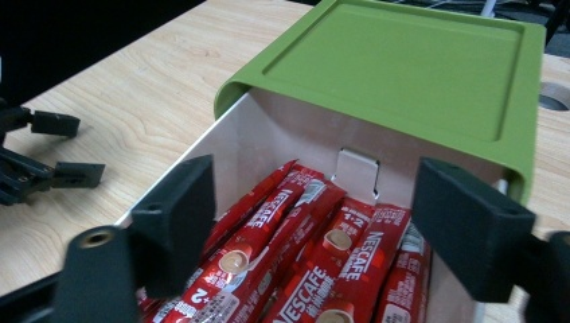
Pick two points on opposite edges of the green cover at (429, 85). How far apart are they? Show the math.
True span ≈ 13.6 cm
Edges: (275, 42), (535, 115)
Span in pixels = √((535 - 275)² + (115 - 42)²) = 270 px
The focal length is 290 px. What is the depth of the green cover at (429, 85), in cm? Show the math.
Depth = focal length · true span / span in pixels = 290 · 13.6 / 270 = 14.6 cm
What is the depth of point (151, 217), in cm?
6.3
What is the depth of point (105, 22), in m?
0.787
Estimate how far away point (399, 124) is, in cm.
12.4
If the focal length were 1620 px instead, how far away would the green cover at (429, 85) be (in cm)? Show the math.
Depth = focal length · true span / span in pixels = 1620 · 13.6 / 270 = 81.6 cm
